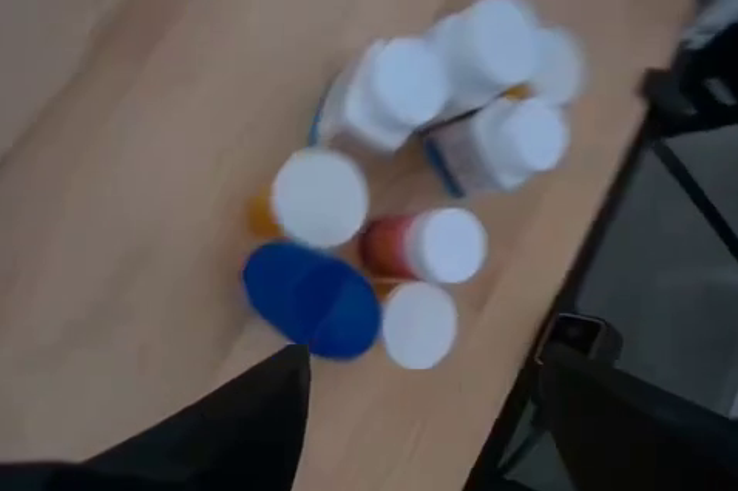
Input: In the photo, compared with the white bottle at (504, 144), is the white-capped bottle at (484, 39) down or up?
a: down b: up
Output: b
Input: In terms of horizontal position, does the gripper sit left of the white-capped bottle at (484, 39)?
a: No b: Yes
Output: b
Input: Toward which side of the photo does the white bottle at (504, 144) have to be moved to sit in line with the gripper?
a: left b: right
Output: a
